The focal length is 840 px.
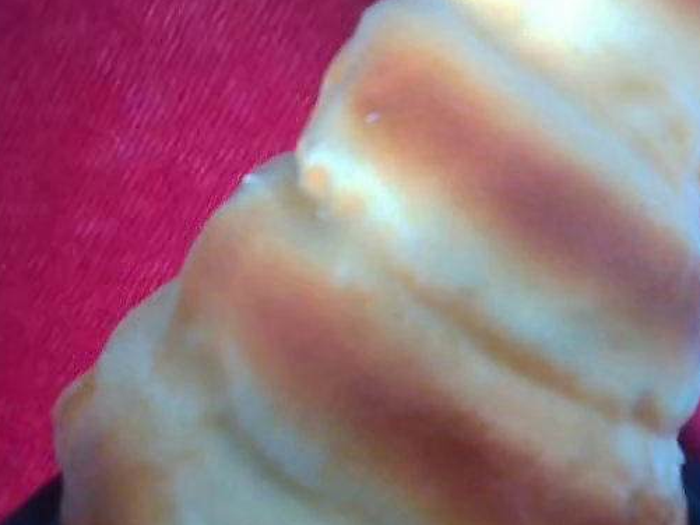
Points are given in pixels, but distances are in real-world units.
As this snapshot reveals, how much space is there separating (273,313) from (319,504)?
1.7 cm

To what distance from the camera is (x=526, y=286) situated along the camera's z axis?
2.95 inches

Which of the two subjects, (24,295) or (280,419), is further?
(24,295)

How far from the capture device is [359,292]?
2.89 inches

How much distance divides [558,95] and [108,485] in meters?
0.056

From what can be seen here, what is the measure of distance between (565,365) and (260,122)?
0.173 metres

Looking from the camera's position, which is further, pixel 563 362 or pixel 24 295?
pixel 24 295

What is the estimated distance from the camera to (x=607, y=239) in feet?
0.254

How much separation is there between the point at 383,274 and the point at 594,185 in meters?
0.021

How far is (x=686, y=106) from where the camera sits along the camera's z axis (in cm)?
8.5

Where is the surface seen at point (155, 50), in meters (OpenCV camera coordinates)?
(-0.053, -0.058, 0.236)

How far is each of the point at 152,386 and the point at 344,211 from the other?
0.083 feet

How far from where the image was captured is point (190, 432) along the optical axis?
0.078 metres

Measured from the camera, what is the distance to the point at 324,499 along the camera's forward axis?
0.073 metres

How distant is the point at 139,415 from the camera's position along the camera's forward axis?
0.081 metres

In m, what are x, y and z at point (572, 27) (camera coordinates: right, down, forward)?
(0.022, -0.023, 0.084)

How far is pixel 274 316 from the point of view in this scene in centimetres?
7.6

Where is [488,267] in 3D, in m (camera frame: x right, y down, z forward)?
(0.012, 0.000, 0.075)

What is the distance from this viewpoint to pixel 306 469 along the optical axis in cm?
7.3

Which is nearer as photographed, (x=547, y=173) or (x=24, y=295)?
(x=547, y=173)
